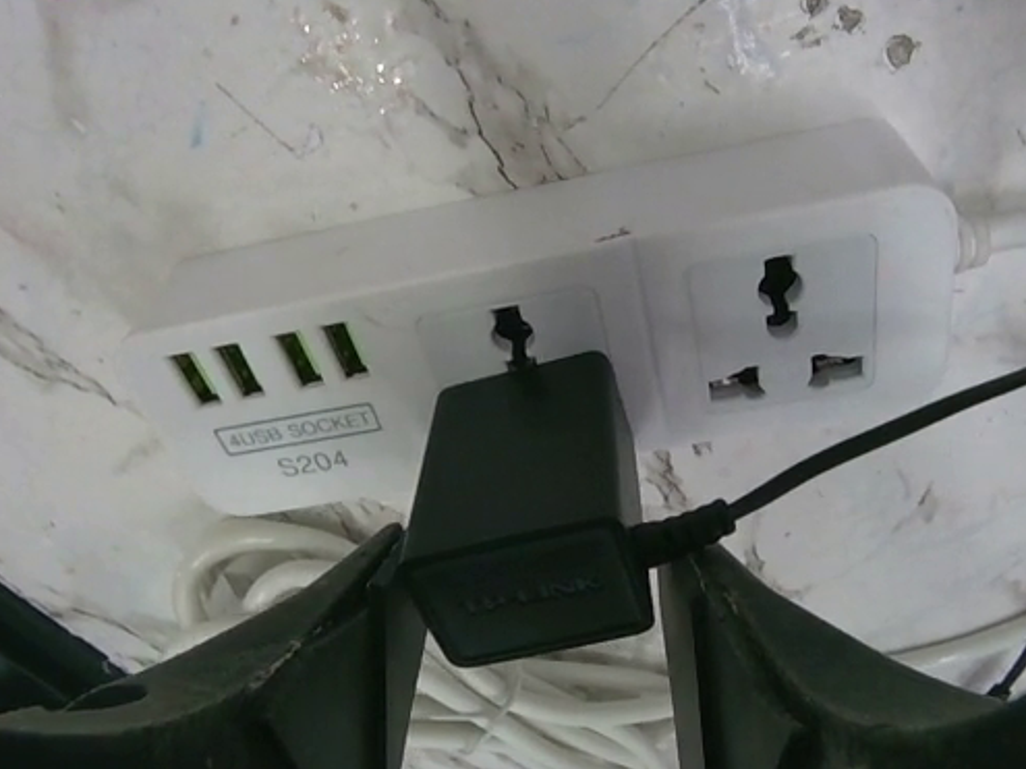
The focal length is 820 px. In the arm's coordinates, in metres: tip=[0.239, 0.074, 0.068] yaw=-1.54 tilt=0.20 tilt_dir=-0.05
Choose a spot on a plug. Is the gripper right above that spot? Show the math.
Plug: at (521, 564)
Spot straight below the gripper: (548, 541)
Offset right in the image ~ -0.002 m
Offset up in the image ~ 0.019 m (measured parallel to the ground, though from here the point appears below the landing spot)
Image right, in the arm's axes = (cos(yaw), sin(yaw)) = (cos(-1.54), sin(-1.54)) = (0.031, -1.000)
Image up, in the arm's axes = (-sin(yaw), cos(yaw)) = (1.000, 0.031)
Move = offset right * image right + offset up * image up = -0.002 * (0.031, -1.000) + 0.019 * (1.000, 0.031) = (0.019, 0.003) m
Goal = tip + move = (0.239, 0.074) + (0.019, 0.003) = (0.258, 0.077) m
Distance to move = sqrt(0.019**2 + 0.003**2) = 0.019 m
Lined up (within 0.02 m)? 0.019 < 0.02, so yes
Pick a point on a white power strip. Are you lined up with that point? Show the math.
White power strip: at (291, 361)
Spot straight below the gripper: (548, 541)
Offset right in the image ~ -0.049 m
Offset up in the image ~ 0.022 m
Image right, in the arm's axes = (cos(yaw), sin(yaw)) = (cos(-1.54), sin(-1.54)) = (0.031, -1.000)
Image up, in the arm's axes = (-sin(yaw), cos(yaw)) = (1.000, 0.031)
Move = offset right * image right + offset up * image up = -0.049 * (0.031, -1.000) + 0.022 * (1.000, 0.031) = (0.020, 0.050) m
Goal = tip + move = (0.239, 0.074) + (0.020, 0.050) = (0.259, 0.124) m
Distance to move = sqrt(0.020**2 + 0.050**2) = 0.054 m
Lined up (within 0.02 m)? 0.054 >= 0.02, so no
